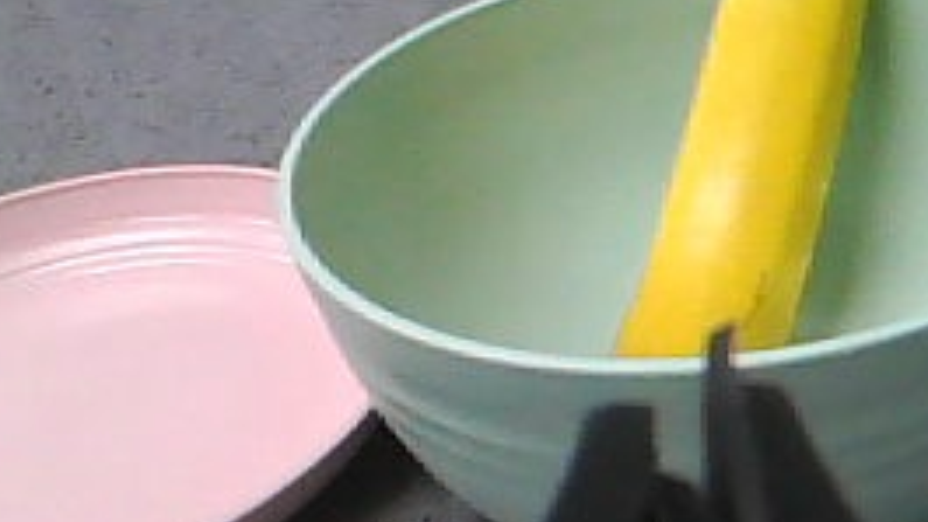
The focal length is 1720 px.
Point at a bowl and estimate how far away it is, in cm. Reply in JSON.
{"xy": [474, 183], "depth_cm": 46.5}
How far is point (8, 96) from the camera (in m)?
0.68
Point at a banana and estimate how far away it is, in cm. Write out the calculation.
Pixel: (747, 194)
Endpoints: (694, 95), (838, 139)
Size in the image = √((838 - 694)² + (139 - 95)²) = 151 px
Physical size ≈ 3.8 cm
Distance from the camera = focal length · physical size / size in the image = 1720 · 3.8 / 151 = 43.3 cm
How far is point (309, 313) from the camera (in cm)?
49.5
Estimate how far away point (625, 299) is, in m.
0.47
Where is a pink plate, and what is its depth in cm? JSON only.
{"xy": [15, 422], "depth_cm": 47.5}
